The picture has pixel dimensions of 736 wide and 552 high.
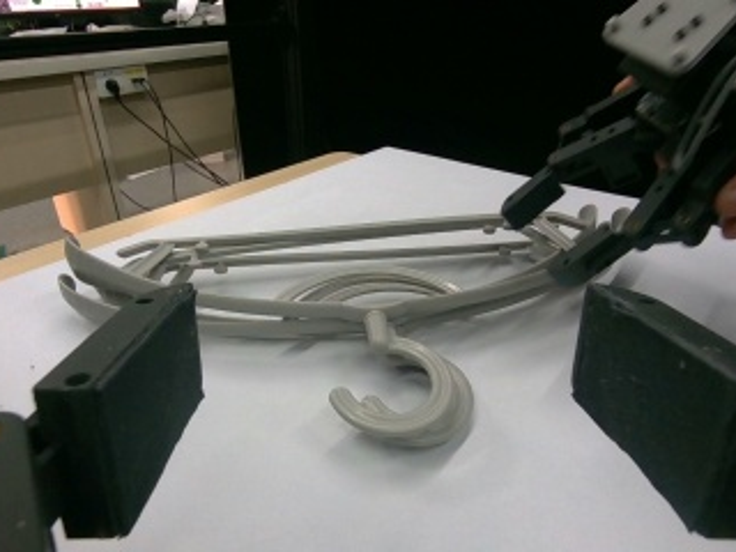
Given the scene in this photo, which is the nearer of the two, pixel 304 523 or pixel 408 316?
pixel 304 523

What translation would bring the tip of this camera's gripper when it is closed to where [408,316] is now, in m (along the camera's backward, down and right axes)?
(-0.206, 0.019, 0.020)

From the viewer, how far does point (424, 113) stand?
3.979 ft

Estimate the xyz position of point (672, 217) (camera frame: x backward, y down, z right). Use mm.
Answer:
(-260, -30, 155)

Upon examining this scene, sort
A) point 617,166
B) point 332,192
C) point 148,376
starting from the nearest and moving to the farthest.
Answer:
1. point 148,376
2. point 617,166
3. point 332,192

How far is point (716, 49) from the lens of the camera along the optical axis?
0.775ft

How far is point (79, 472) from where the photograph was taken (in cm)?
6.6

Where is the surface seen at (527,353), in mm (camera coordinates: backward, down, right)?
(-317, 48, 100)

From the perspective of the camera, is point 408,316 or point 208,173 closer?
point 408,316

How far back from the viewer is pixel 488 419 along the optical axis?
268 mm

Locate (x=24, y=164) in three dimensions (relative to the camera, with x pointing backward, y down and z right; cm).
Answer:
(-139.4, -32.6, -100.4)

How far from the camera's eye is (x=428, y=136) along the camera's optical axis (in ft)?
4.035

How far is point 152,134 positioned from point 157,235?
1.338 m

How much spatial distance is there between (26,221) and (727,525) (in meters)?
2.461

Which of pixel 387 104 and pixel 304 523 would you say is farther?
pixel 387 104

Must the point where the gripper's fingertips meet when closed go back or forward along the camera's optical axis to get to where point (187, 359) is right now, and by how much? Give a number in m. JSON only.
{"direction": "back", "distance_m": 0.020}

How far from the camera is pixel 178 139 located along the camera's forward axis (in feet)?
5.507

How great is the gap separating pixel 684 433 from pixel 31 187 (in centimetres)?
173.9

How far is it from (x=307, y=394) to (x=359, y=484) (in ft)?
0.217

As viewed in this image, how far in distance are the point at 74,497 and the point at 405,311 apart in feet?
0.841

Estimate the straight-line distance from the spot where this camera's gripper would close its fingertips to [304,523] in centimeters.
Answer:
14.5

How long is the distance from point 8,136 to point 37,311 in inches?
52.14

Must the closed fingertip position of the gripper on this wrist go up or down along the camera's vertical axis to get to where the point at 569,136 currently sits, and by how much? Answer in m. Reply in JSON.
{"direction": "up", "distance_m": 0.093}

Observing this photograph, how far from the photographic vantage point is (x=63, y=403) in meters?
0.063

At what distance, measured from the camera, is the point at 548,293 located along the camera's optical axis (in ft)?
1.237

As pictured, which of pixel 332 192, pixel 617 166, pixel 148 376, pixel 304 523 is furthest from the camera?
pixel 332 192

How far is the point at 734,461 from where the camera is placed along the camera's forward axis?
0.069 m
